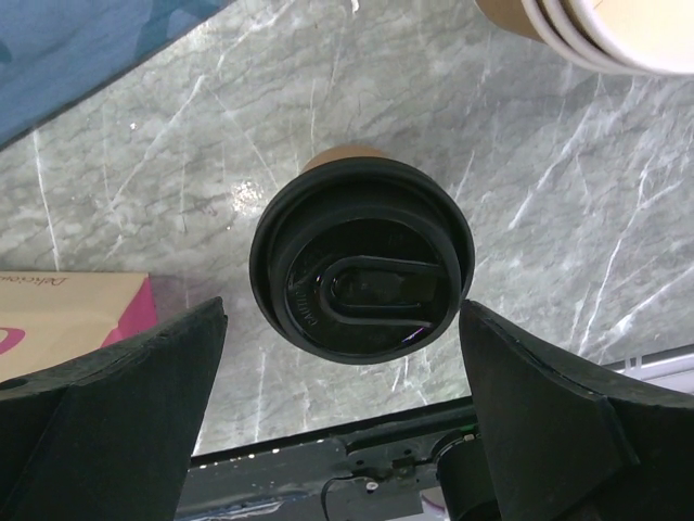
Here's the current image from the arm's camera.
**What's the camera depth reading for point <100, 418>? Give it in cm. Return JSON.**
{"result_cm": 7.9}

**How far off is point <475, 64> from whoever took this picture? Give it in cm. Return JSON.**
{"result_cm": 22.2}

**How far does point <477, 266> lie from the point of view of this shot? Give it in cm. Return JSON.**
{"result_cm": 28.0}

**Order point <206, 305> and point <31, 221> by distance to the camera: which is closest? Return JSON.**
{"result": "point <206, 305>"}

